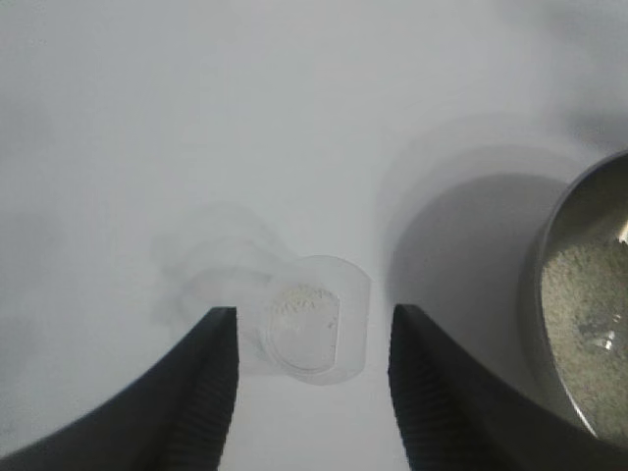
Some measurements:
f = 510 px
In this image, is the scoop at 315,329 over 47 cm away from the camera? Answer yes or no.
no
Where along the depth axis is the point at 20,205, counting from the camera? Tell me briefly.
Roughly 35.8 cm from the viewpoint.
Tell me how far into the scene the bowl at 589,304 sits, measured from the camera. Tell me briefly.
Estimated at 37.5 cm.
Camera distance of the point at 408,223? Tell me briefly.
Estimated at 39.4 cm.
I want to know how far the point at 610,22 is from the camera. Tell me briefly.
I'd estimate 47.9 cm.
